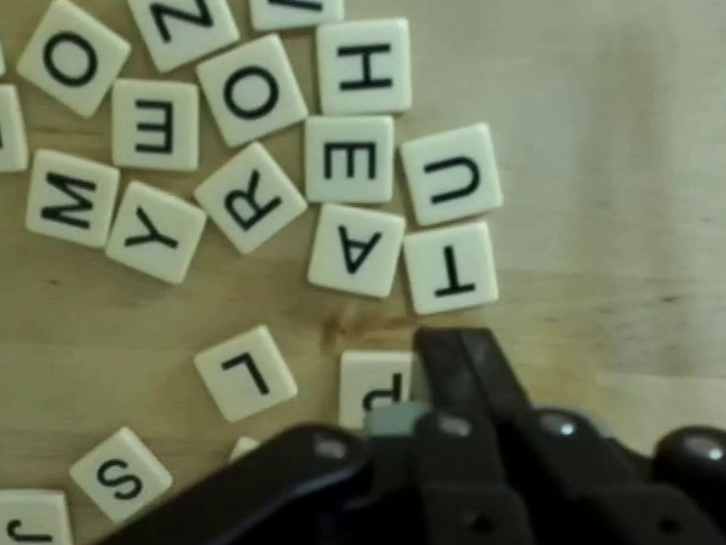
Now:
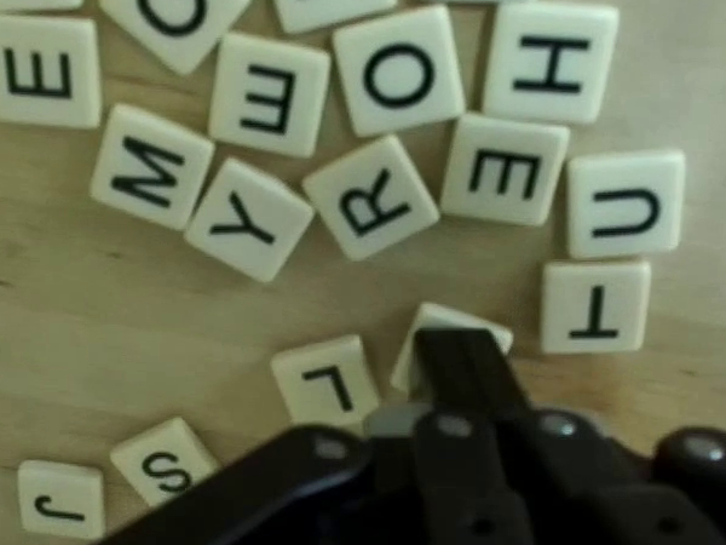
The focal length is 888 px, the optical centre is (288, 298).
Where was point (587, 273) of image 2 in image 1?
[436, 236]
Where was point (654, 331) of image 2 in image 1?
[505, 282]
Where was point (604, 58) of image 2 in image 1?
[404, 56]
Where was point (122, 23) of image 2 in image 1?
[35, 82]
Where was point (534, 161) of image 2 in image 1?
[370, 147]
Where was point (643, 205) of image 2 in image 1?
[465, 170]
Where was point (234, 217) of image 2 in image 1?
[142, 228]
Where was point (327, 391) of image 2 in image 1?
[245, 379]
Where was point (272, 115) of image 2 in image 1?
[160, 139]
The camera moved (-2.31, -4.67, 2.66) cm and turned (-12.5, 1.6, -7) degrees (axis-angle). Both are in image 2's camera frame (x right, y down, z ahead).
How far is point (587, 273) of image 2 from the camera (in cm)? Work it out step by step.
Same point in image 1: (436, 236)
Lens distortion: small
Without the rotation = (436, 236) rotated by (12.5, -1.6, 7) degrees = (434, 54)
Parallax in y = 54 - 273 = -219 px
Pixels from centre = 54 - 298 = -244 px
Depth = (focal length × move down - pixels from centre × move ahead) / parallax = (888 × (-4.67) - (-244) × 2.66) / (-219) = (-4146.96 - (-649.04)) / (-219) = -3497.92 / (-219) = 16.0 cm
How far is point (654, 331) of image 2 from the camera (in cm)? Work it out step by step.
Same point in image 1: (505, 282)
Lens distortion: small
Without the rotation = (505, 282) rotated by (12.5, -1.6, 7) degrees = (496, 112)
Parallax in y = 112 - 331 = -219 px
Pixels from centre = 112 - 298 = -186 px
Depth = (focal length × move down - pixels from centre × move ahead) / parallax = (888 × (-4.67) - (-186) × 2.66) / (-219) = (-4146.96 - (-494.76)) / (-219) = -3652.2 / (-219) = 16.7 cm
